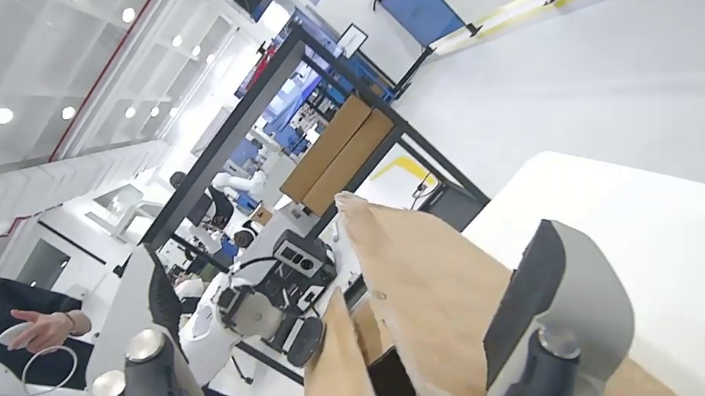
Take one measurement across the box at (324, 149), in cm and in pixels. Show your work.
Real span ≈ 28.8 cm
Endpoints: (289, 196), (362, 101)
Span in the image = √((362 - 289)² + (196 - 101)²) = 120 px
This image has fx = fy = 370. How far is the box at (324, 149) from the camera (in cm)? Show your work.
Depth = focal length · real span / span in the image = 370 · 28.8 / 120 = 88.8 cm
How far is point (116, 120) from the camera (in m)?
5.26
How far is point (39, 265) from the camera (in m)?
3.92
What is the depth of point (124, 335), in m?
0.08
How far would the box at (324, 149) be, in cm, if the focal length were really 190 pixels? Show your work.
Depth = focal length · real span / span in the image = 190 · 28.8 / 120 = 45.6 cm
